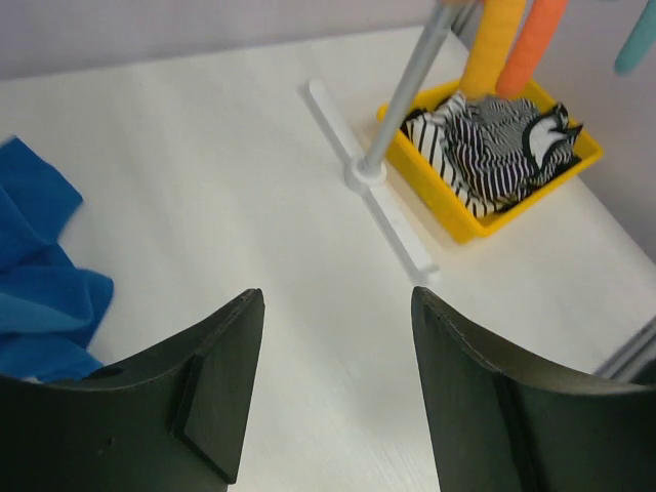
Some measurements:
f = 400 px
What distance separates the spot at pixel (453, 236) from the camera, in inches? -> About 23.4 in from the camera.
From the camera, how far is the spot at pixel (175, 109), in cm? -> It's about 56.6 cm away.
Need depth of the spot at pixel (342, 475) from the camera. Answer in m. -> Looks like 0.410 m.
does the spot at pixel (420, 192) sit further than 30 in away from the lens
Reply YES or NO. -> NO.
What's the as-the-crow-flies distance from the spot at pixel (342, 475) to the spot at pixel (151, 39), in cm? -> 62.2 cm or so.
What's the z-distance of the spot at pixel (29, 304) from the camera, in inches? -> I'd say 12.3 in.
